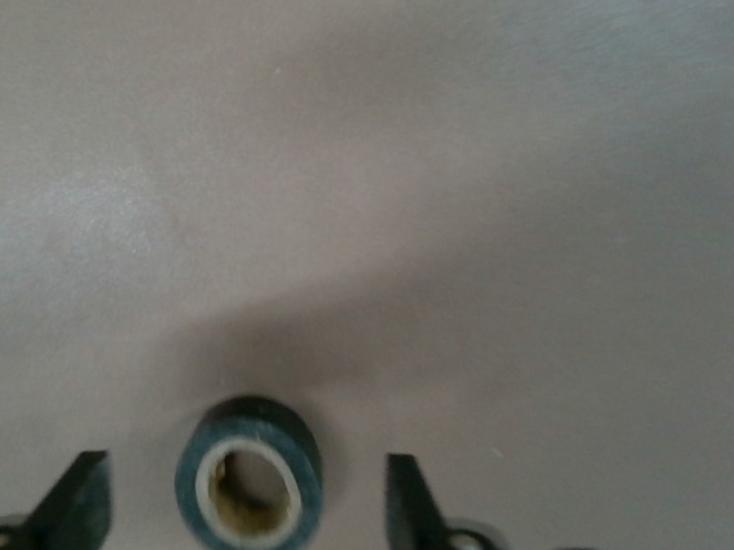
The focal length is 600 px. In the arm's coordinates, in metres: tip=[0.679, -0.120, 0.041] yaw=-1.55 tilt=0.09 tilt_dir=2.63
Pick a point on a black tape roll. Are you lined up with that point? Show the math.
Black tape roll: pixel (250, 480)
Spot straight below the gripper: (255, 458)
Error right in the image ≈ -0.003 m
Error up in the image ≈ -0.018 m
Image right, in the arm's axes = (cos(yaw), sin(yaw)) = (cos(-1.55), sin(-1.55)) = (0.021, -1.000)
Image up, in the arm's axes = (-sin(yaw), cos(yaw)) = (1.000, 0.021)
Move = error right × image right + error up × image up = -0.003 × (0.021, -1.000) + (-0.018) × (1.000, 0.021) = (-0.018, 0.003) m
New position = tip + move = (0.679, -0.120) + (-0.018, 0.003) = (0.661, -0.117) m
Distance to move = √((-0.018)² + 0.003²) = 0.018 m
Lined up (within 0.02 m)? 0.018 < 0.02, so yes
